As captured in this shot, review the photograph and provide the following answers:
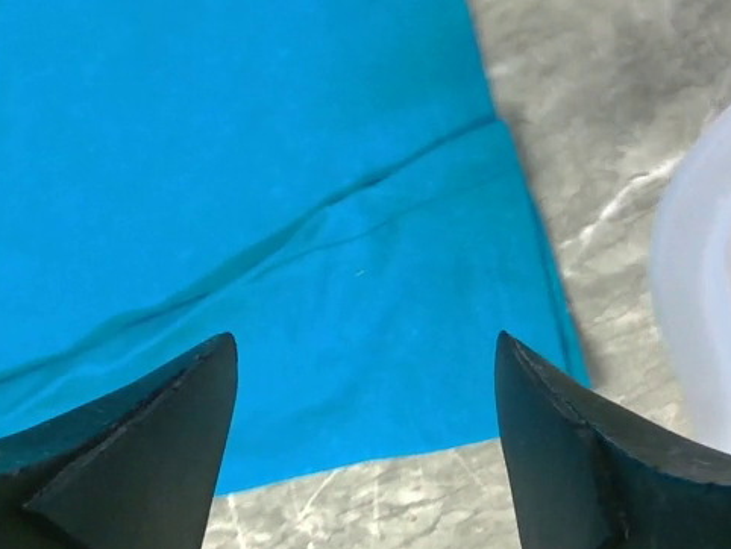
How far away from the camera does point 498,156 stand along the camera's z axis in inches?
8.38

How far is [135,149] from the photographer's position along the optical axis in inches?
9.15

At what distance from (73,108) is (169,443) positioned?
0.569 ft

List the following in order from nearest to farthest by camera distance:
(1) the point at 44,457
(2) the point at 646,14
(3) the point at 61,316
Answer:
1. (1) the point at 44,457
2. (2) the point at 646,14
3. (3) the point at 61,316

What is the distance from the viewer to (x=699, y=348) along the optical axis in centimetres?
23.1

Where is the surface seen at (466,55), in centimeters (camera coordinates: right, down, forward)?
(3.4, -7.4, 20.0)

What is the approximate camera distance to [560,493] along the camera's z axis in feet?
0.30

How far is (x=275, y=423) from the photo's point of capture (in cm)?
28.0

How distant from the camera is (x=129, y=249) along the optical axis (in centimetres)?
25.2

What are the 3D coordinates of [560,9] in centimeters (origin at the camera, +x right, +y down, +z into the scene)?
(6.3, -8.6, 19.1)

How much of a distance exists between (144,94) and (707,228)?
0.21 meters

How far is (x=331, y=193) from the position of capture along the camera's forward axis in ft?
0.75

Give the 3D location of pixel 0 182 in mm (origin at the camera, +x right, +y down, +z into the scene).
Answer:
(-150, -38, 247)

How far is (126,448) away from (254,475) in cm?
22.1

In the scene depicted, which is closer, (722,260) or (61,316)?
(722,260)

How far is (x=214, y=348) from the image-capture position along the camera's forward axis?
5.20 inches

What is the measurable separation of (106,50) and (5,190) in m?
0.08

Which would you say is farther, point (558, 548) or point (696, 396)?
point (696, 396)

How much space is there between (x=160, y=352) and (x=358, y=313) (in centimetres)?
9.5

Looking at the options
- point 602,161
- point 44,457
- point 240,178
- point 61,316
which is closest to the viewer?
point 44,457

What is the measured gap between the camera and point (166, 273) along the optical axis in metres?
0.25

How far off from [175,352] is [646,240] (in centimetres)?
20.3

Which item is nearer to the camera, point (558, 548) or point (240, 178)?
point (558, 548)
